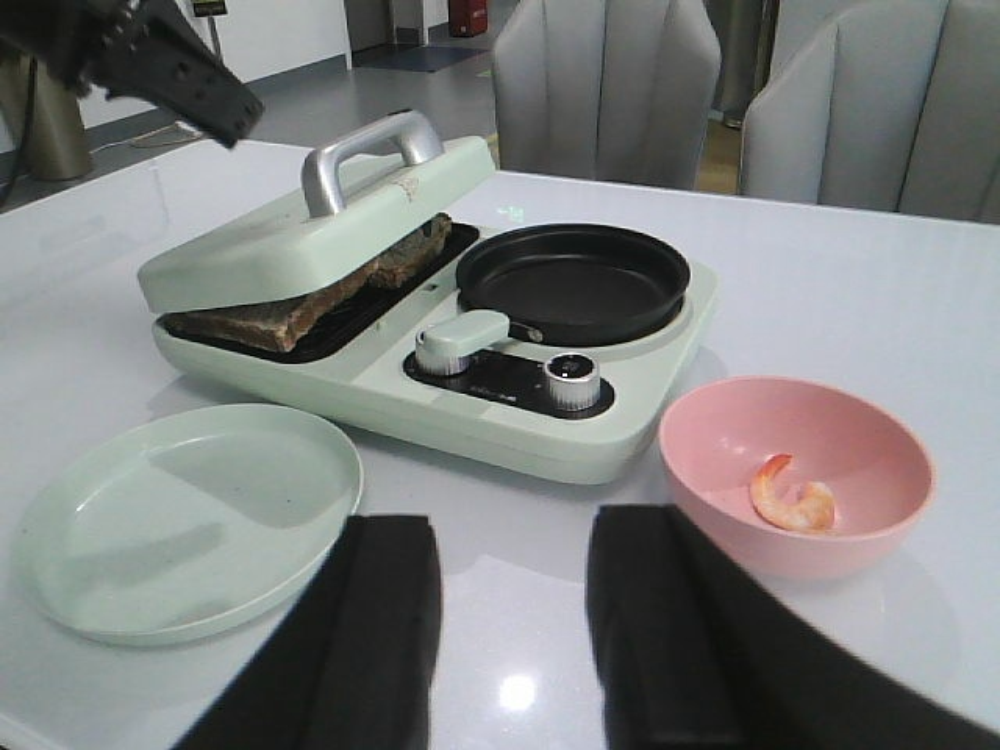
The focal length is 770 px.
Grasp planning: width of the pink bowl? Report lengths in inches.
5.0 inches
